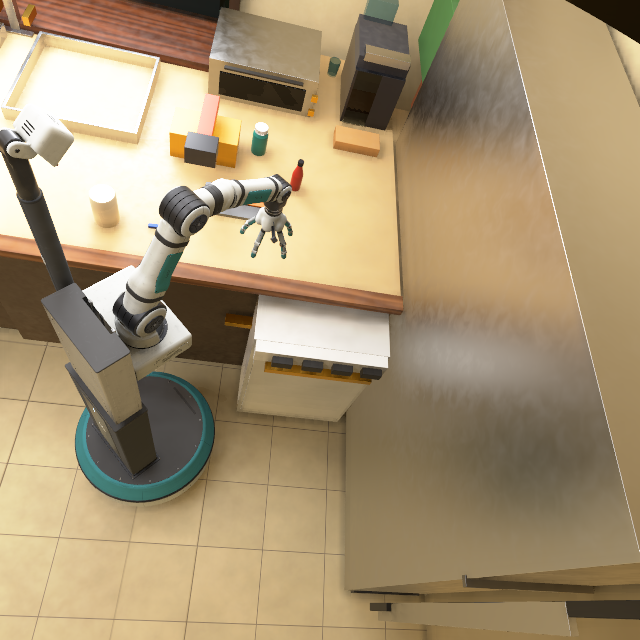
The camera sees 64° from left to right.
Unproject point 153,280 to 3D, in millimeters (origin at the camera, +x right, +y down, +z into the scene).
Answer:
(-438, -104, 1348)

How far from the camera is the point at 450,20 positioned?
2126 mm

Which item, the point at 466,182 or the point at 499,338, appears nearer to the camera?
the point at 499,338

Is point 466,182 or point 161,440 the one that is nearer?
point 466,182

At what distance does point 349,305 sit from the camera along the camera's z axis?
2053 mm

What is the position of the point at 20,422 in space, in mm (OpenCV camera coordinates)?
(-1426, 488, 2442)

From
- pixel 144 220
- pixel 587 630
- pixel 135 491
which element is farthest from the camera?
pixel 135 491

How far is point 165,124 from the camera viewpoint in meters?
2.298

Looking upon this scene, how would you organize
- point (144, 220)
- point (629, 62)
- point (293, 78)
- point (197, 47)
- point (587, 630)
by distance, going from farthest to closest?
1. point (197, 47)
2. point (293, 78)
3. point (144, 220)
4. point (629, 62)
5. point (587, 630)

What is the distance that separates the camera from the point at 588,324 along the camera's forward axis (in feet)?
3.437

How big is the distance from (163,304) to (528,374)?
987 millimetres

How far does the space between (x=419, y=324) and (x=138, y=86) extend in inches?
66.77

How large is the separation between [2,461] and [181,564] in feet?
3.103

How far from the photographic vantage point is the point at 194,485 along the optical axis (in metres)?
2.480

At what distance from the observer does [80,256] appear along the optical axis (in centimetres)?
187.0

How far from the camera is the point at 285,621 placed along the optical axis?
2.292 meters

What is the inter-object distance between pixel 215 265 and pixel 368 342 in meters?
0.680

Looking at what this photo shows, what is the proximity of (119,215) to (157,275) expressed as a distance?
79.0cm

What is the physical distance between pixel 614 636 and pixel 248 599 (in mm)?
1511

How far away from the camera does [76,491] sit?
2.355 m

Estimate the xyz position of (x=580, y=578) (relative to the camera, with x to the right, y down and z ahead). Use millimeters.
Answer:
(604, 599, 1189)

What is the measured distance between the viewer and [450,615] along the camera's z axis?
156.6 cm

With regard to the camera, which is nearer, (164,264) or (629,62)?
(164,264)
